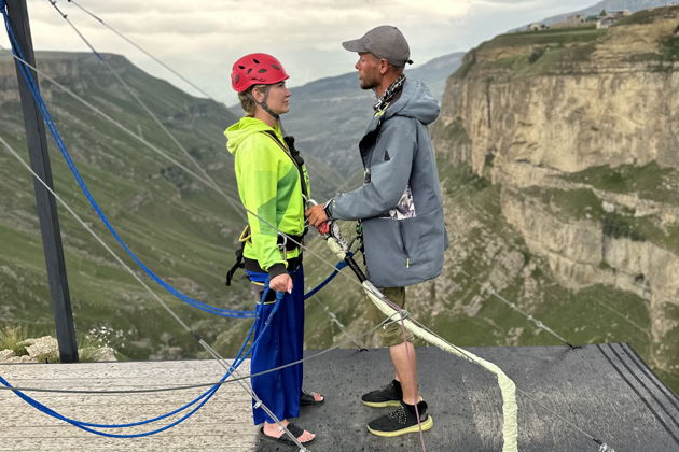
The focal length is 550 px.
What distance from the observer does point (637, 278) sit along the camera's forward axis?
67.5 m

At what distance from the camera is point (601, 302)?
223ft

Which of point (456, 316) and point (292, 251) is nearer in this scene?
point (292, 251)

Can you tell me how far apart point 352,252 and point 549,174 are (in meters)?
78.6

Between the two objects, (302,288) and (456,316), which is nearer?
(302,288)

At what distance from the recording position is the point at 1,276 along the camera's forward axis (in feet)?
232

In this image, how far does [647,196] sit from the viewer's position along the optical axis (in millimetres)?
64438

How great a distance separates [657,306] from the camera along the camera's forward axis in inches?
2483

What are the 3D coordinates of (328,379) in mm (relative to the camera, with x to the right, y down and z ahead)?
(-109, 1474, 5234)

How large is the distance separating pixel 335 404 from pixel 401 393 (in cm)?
59

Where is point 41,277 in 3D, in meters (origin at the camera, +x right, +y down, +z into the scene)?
(-40.44, 6.95, 74.00)

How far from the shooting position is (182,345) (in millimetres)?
78188

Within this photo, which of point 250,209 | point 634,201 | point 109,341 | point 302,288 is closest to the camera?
point 250,209

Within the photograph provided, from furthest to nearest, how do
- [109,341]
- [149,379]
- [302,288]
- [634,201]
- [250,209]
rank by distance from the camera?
1. [634,201]
2. [109,341]
3. [149,379]
4. [302,288]
5. [250,209]

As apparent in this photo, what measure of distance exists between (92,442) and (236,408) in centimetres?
116

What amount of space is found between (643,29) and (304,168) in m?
76.9

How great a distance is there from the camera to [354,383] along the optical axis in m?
5.15

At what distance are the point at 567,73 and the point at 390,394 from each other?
255 feet

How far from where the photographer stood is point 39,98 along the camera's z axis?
15.5 ft

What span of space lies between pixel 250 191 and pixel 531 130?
267 feet

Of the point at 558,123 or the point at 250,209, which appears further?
the point at 558,123

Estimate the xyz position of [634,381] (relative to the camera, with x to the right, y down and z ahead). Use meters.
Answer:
(2.78, 1.47, 5.14)

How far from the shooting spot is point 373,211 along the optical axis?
381cm
